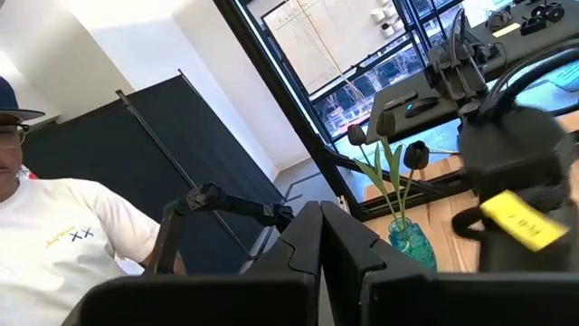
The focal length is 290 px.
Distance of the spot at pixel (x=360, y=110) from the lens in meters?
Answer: 3.37 metres
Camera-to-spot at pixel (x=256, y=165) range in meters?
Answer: 3.31 metres
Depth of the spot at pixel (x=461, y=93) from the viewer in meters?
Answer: 0.37 metres
